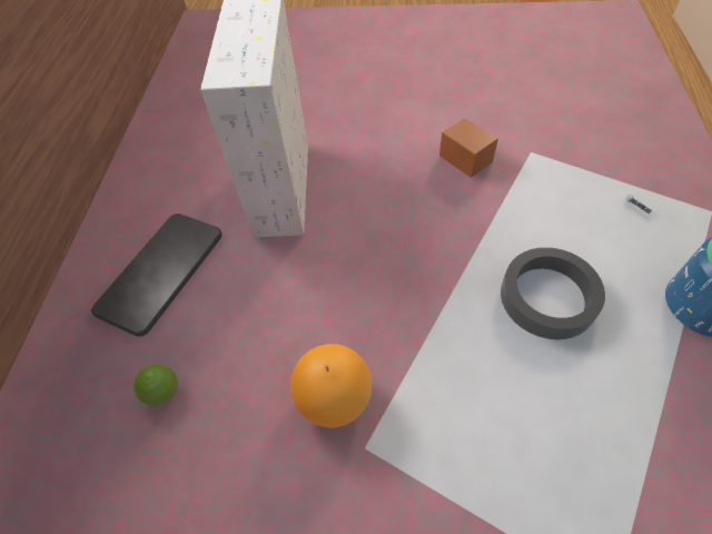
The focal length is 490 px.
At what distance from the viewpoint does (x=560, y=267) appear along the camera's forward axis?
0.541 meters

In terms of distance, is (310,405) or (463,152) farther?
(463,152)

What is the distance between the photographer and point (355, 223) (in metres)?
0.604

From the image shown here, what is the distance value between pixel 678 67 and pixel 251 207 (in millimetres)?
1884

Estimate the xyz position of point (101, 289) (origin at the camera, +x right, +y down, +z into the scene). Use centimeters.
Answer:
(-29.5, 2.7, 56.6)

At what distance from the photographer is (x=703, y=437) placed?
17.34 inches

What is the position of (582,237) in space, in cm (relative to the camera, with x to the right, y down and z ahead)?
(26.7, -3.5, 57.3)

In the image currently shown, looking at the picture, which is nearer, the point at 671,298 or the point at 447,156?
the point at 671,298

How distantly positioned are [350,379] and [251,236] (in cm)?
25.6

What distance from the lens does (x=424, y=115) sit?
28.09 inches

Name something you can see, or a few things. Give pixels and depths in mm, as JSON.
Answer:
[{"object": "phone", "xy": [157, 275], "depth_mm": 564}, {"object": "ball", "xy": [156, 384], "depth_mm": 457}, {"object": "box", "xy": [259, 114], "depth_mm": 448}]

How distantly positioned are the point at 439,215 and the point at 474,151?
0.295 ft

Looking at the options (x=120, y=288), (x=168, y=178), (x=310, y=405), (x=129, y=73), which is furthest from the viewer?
(x=129, y=73)

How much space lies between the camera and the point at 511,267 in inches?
20.71

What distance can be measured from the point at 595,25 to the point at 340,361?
75.7cm

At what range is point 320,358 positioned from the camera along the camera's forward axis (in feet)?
1.411

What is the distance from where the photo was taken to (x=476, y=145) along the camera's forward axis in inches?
24.08

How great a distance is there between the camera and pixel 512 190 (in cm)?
62.1
